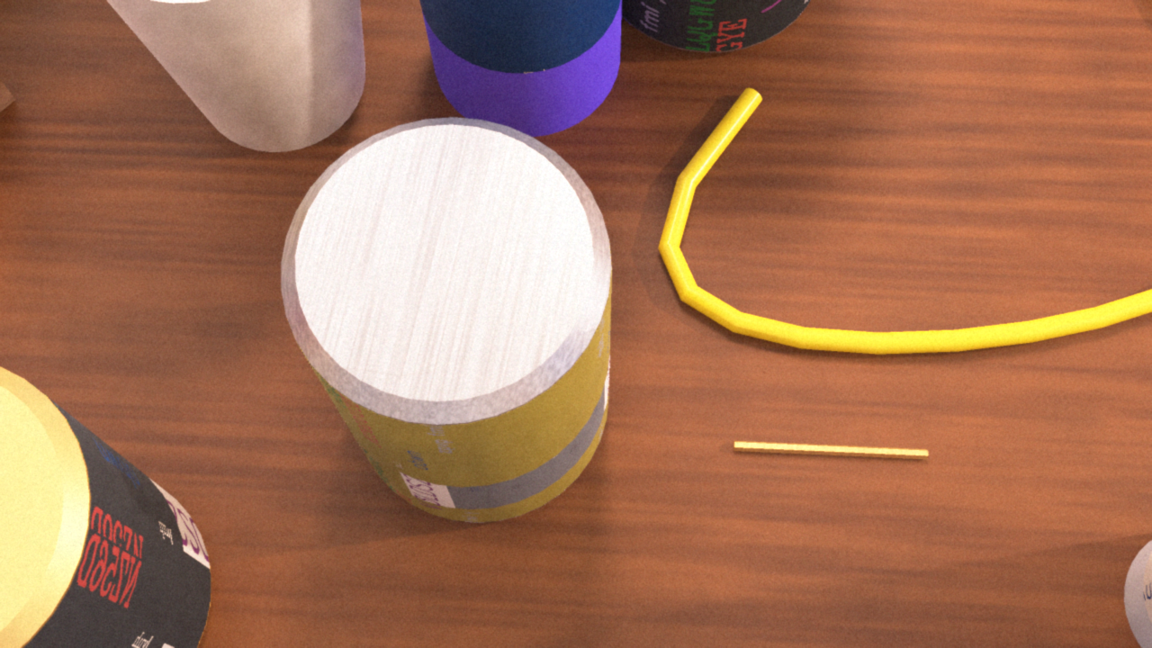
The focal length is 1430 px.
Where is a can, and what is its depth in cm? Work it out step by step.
Location: (457, 313)
Edge pixels: (330, 398), (606, 229)
Size in pixels = √((606 - 330)² + (398 - 229)²) = 324 px
Actual size ≈ 7.2 cm
Distance from the camera = focal length · actual size / size in pixels = 1430 · 7.2 / 324 = 31.8 cm
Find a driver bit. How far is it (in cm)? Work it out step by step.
Location: (831, 450)
Edge pixels: (733, 445), (927, 454)
Size in pixels = √((927 - 733)² + (454 - 445)²) = 194 px
Actual size ≈ 5.5 cm
Distance from the camera = focal length · actual size / size in pixels = 1430 · 5.5 / 194 = 40.5 cm
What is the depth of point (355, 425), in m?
0.338
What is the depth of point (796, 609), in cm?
39.7
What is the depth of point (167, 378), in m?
0.423
